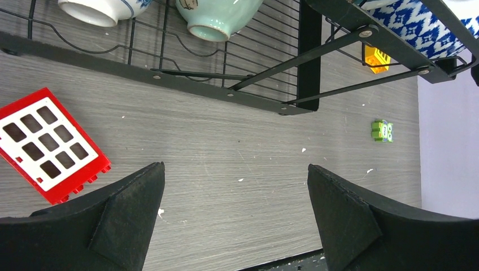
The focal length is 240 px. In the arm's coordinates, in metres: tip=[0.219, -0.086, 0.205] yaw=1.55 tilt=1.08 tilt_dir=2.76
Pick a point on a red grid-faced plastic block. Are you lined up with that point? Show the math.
Red grid-faced plastic block: at (48, 149)
Where the gripper would land, going straight down: (153, 163)
Error right in the picture ≈ -0.106 m
Error up in the picture ≈ 0.014 m
Picture right, in the arm's axes = (cos(yaw), sin(yaw)) = (cos(1.55), sin(1.55)) = (0.021, 1.000)
Picture up, in the arm's axes = (-sin(yaw), cos(yaw)) = (-1.000, 0.021)
Move = error right * picture right + error up * picture up = -0.106 * (0.021, 1.000) + 0.014 * (-1.000, 0.021) = (-0.016, -0.106) m
New position = tip + move = (0.219, -0.086) + (-0.016, -0.106) = (0.203, -0.192) m
Distance to move = sqrt((-0.016)^2 + (-0.106)^2) = 0.107 m
Lined up (within 0.02 m)? 0.107 >= 0.02, so no
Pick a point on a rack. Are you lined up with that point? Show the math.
Rack: at (273, 84)
Where the gripper would land, going straight down: (153, 163)
Error right in the picture ≈ 0.200 m
Error up in the picture ≈ 0.138 m
Picture right, in the arm's axes = (cos(yaw), sin(yaw)) = (cos(1.55), sin(1.55)) = (0.021, 1.000)
Picture up, in the arm's axes = (-sin(yaw), cos(yaw)) = (-1.000, 0.021)
Move = error right * picture right + error up * picture up = 0.200 * (0.021, 1.000) + 0.138 * (-1.000, 0.021) = (-0.134, 0.203) m
New position = tip + move = (0.219, -0.086) + (-0.134, 0.203) = (0.085, 0.117) m
Distance to move = sqrt((-0.134)^2 + 0.203^2) = 0.243 m
Lined up (within 0.02 m)? 0.243 >= 0.02, so no
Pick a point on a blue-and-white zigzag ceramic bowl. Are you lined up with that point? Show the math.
Blue-and-white zigzag ceramic bowl: at (406, 16)
Where the gripper would land, going straight down: (153, 163)
Error right in the picture ≈ 0.150 m
Error up in the picture ≈ 0.128 m
Picture right, in the arm's axes = (cos(yaw), sin(yaw)) = (cos(1.55), sin(1.55)) = (0.021, 1.000)
Picture up, in the arm's axes = (-sin(yaw), cos(yaw)) = (-1.000, 0.021)
Move = error right * picture right + error up * picture up = 0.150 * (0.021, 1.000) + 0.128 * (-1.000, 0.021) = (-0.125, 0.153) m
New position = tip + move = (0.219, -0.086) + (-0.125, 0.153) = (0.094, 0.067) m
Distance to move = sqrt((-0.125)^2 + 0.153^2) = 0.198 m
Lined up (within 0.02 m)? 0.198 >= 0.02, so no
